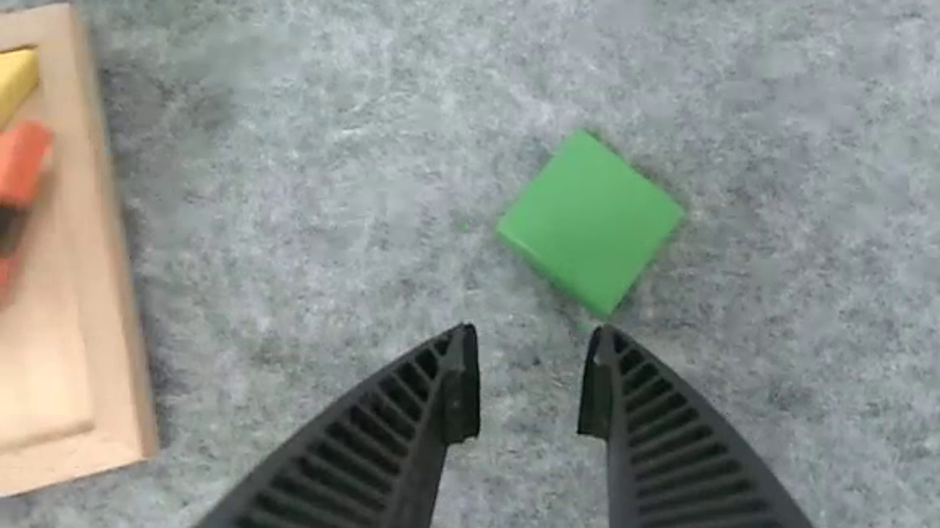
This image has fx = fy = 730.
the green square width, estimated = 4 cm
